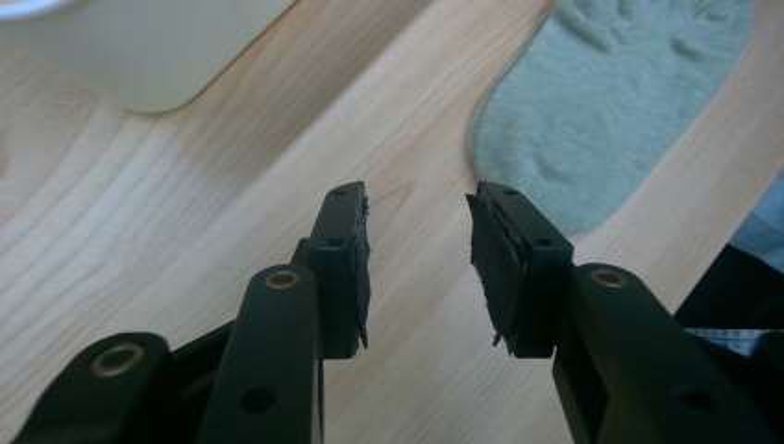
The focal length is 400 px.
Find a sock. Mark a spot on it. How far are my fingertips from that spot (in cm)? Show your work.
Where the fingertips would meet: pixel (428, 229), depth ≈ 11.2 cm
Sock: pixel (594, 98), depth ≈ 18.1 cm
Forward = object depth - fingertip depth = 18.1 - 11.2 = 6.9 cm
Right of the fingertips ≈ 8.2 cm
Down from the fingertips ≈ -5.8 cm
Distance = sqrt(forward^2 + right^2 + down^2) = sqrt(6.9^2 + 8.2^2 + (-5.8)^2) = 12.2 cm
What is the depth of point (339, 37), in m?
0.18
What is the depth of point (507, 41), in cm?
18.5
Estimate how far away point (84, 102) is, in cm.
16.3
